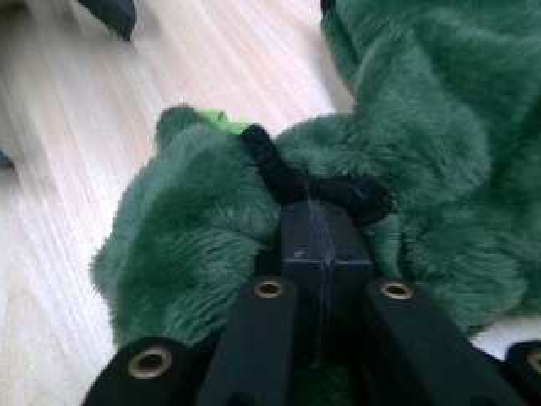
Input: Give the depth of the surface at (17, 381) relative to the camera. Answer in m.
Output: 0.120 meters
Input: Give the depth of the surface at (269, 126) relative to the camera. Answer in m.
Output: 0.150 meters
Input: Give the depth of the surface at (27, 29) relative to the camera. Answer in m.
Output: 0.197 meters
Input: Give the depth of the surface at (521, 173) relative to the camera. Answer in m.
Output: 0.077 meters
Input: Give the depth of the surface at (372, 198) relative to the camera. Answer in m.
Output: 0.091 meters
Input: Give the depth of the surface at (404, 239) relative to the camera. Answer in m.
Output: 0.089 meters
